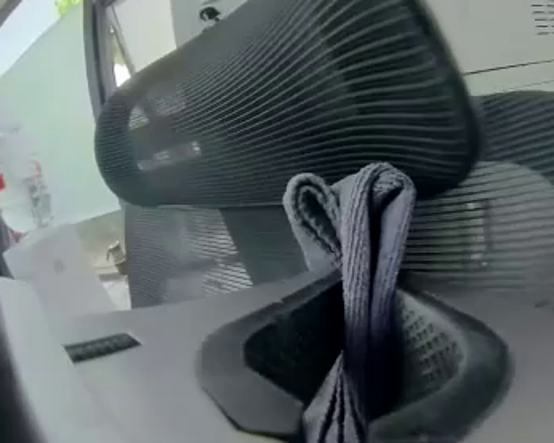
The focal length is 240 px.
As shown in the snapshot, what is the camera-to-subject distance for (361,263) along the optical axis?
0.088 metres

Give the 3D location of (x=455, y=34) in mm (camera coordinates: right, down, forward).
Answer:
(208, -224, 181)

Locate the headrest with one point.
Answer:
(301, 82)

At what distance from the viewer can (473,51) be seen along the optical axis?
184mm

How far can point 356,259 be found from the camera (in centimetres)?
8.9

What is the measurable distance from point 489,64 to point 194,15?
401 millimetres

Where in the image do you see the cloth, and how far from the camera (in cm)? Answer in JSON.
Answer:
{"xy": [353, 259], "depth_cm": 8.9}

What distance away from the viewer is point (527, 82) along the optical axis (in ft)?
0.575

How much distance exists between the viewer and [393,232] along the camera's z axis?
0.084 m

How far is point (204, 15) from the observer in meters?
0.249

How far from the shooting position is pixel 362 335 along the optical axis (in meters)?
0.094

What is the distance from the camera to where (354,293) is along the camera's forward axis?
0.091 meters

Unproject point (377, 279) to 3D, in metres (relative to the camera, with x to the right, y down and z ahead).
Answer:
(0.036, 0.023, 0.088)
